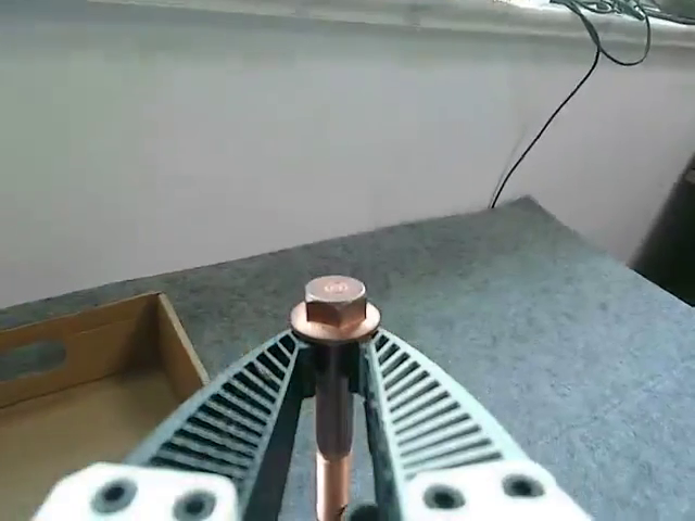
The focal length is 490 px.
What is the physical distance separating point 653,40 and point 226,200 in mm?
557

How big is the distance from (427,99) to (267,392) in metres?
0.449

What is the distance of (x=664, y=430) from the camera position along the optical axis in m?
0.401

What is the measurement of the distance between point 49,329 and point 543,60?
535mm

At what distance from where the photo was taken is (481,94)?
0.528m

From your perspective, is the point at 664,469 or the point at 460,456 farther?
the point at 664,469

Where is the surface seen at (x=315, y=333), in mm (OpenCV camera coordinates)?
(-5, 17, 108)

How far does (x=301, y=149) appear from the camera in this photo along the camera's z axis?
1.491 feet

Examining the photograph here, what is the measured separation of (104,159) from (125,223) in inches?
2.37

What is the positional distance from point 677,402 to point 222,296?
0.408 m

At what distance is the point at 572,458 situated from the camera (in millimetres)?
365

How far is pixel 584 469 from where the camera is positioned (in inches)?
14.10

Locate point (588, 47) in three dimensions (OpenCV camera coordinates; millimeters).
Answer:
(284, -238, 564)

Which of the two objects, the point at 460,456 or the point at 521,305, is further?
the point at 521,305

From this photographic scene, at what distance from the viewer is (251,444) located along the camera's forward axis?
8.7cm

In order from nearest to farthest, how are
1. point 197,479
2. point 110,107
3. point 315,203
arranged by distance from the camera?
point 197,479
point 110,107
point 315,203

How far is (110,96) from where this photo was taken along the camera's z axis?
1.148ft

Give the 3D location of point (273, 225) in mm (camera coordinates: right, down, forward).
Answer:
(-66, -30, 490)

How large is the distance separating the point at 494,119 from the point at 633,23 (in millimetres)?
193

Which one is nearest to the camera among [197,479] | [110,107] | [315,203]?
[197,479]

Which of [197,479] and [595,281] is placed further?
[595,281]

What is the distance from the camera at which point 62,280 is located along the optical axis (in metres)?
0.411

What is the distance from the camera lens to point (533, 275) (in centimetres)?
55.5
